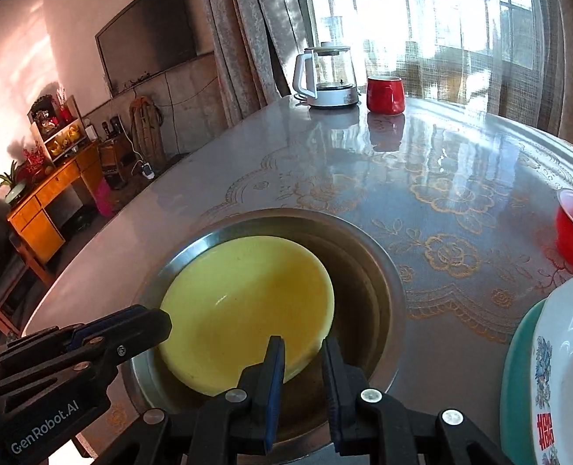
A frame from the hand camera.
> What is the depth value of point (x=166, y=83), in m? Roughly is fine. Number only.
1.41
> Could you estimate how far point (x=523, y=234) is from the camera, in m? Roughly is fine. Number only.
0.21
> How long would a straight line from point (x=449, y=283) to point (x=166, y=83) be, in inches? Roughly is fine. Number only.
72
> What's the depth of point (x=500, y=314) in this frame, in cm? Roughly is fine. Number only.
16
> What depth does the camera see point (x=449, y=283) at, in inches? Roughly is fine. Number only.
7
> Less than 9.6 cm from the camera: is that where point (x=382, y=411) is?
yes
